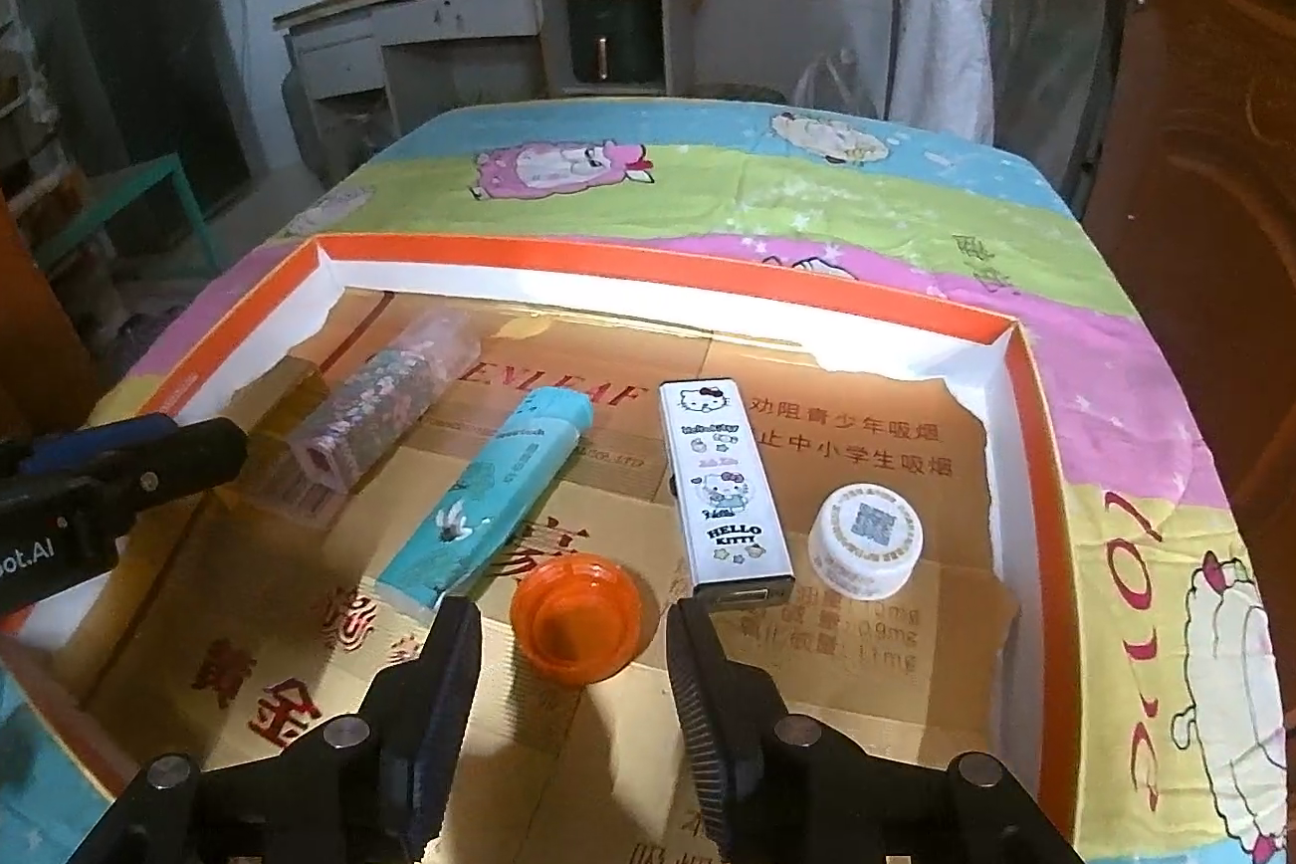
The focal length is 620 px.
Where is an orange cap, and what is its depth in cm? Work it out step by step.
Pixel: (575, 610)
Edges: (514, 637), (640, 600)
Apparent span = sqrt((640 - 514)**2 + (637 - 600)**2) = 131 px
Actual span ~ 3.1 cm
Depth = focal length * actual span / apparent span = 620 * 3.1 / 131 = 14.7 cm
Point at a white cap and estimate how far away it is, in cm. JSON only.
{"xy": [868, 530], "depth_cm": 14.2}
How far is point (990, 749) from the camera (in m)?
0.112
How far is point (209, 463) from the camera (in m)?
0.150
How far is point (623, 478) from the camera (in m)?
0.179
